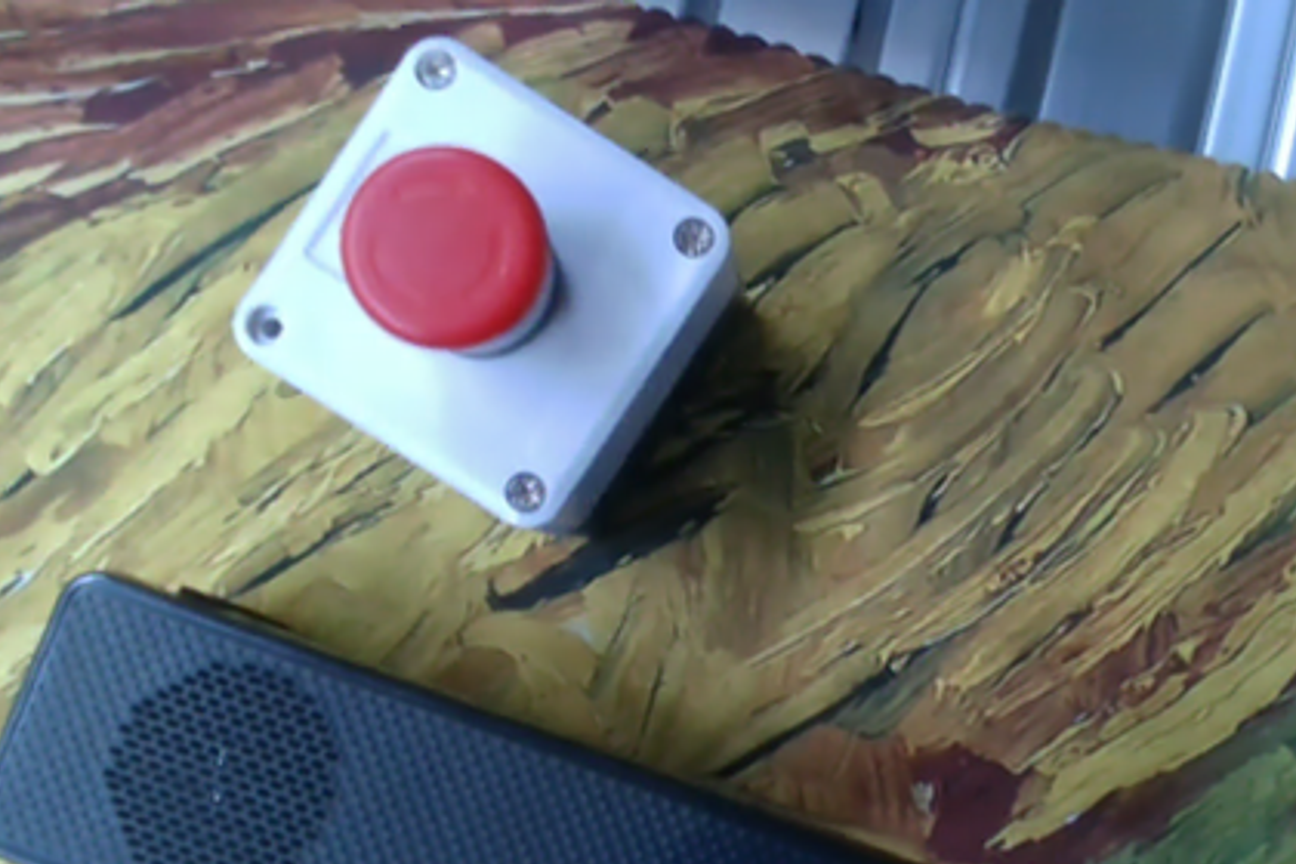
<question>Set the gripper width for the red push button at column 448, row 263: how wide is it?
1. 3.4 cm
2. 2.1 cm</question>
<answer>1.</answer>
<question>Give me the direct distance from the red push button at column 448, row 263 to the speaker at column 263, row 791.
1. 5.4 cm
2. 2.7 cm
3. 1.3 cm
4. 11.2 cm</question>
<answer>4.</answer>
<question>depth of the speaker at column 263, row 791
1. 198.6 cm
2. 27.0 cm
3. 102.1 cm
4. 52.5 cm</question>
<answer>2.</answer>
